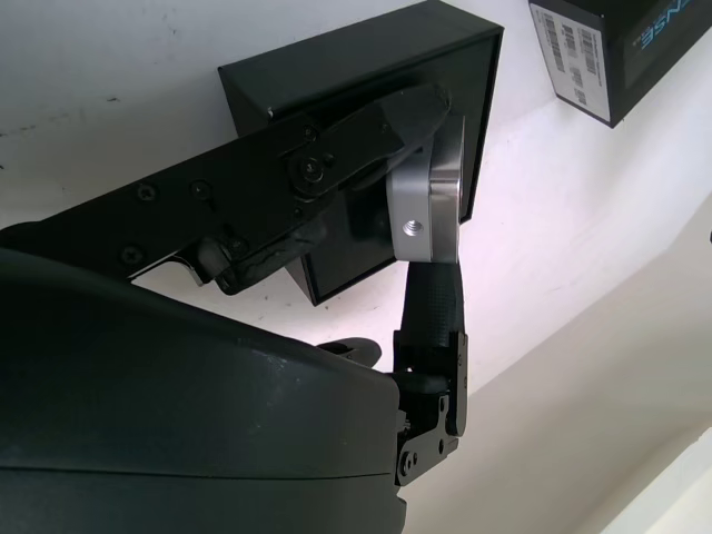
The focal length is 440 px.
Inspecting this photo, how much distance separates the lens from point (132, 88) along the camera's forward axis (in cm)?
12.4

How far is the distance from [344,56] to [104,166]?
3.15 inches

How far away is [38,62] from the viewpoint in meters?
0.110

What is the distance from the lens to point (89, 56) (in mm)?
114

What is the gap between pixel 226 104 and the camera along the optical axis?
0.463 ft

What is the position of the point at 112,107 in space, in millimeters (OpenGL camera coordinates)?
(-72, 46, -124)

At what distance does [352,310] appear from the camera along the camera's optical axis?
23.9cm

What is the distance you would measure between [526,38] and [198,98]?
0.153 m

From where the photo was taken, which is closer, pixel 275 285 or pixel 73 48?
pixel 73 48

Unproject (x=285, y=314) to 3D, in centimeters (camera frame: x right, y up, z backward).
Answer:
(-3.8, -2.2, -21.1)

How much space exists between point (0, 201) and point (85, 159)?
0.082ft

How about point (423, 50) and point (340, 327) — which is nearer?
point (423, 50)

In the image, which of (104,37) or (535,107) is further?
(535,107)

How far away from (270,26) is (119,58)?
0.148ft

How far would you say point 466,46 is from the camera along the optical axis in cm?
13.4

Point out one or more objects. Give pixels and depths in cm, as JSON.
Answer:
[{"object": "box", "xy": [335, 67], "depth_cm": 12.5}, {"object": "lid", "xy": [473, 83], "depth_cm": 14.6}]

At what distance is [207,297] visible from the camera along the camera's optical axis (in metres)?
0.176

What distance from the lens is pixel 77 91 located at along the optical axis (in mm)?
117
